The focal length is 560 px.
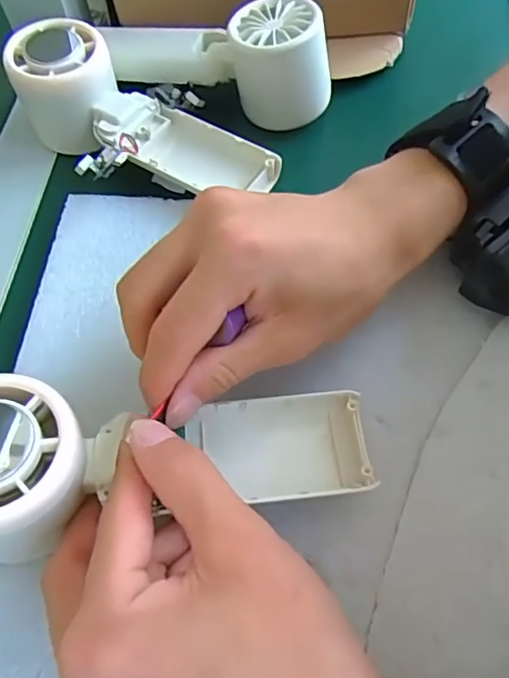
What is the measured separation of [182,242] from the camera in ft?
0.673

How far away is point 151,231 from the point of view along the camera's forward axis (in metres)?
0.306

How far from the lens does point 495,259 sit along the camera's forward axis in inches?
9.57

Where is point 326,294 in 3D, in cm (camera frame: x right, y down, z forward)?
(2.7, -1.7, 20.9)

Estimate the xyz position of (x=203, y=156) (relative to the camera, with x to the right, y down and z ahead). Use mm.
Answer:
(-29, -104, 322)

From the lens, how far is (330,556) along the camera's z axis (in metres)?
0.225

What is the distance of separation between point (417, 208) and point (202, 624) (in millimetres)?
175

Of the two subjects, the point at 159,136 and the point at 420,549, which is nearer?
the point at 420,549

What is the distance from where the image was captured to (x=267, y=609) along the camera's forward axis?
0.156 meters

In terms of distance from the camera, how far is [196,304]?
0.636 feet

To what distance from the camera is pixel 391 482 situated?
234 mm

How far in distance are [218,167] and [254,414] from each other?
0.152 m

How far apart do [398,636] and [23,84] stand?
12.78 inches

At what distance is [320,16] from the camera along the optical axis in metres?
0.308

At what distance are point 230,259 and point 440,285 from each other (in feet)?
0.454

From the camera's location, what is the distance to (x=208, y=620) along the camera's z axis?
0.154m

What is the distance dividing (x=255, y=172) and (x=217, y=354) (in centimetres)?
14.2

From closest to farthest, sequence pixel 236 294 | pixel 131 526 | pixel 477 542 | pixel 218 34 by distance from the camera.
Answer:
1. pixel 131 526
2. pixel 236 294
3. pixel 477 542
4. pixel 218 34

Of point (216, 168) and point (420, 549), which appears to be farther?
point (216, 168)

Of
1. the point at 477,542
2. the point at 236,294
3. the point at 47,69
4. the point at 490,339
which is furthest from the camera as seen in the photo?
the point at 47,69

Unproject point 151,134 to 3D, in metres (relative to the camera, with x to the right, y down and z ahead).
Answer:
(-0.059, -0.117, 0.324)

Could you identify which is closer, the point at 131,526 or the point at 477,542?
the point at 131,526

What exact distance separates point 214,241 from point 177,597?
4.31 inches
